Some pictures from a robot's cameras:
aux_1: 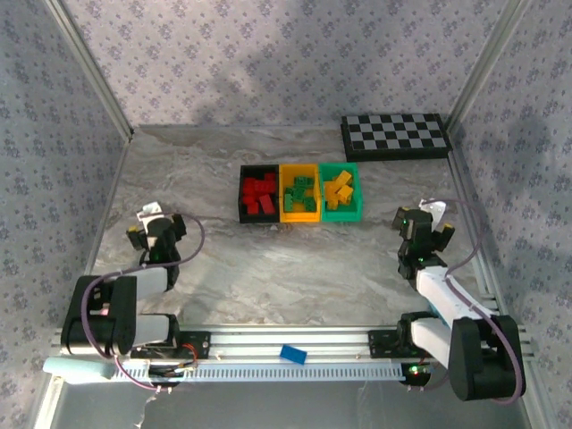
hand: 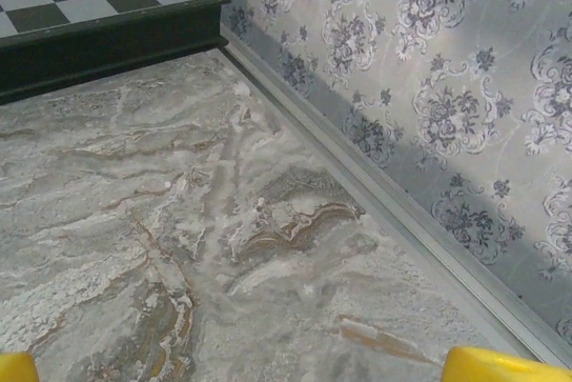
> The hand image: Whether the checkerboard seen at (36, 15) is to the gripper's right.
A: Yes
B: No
B
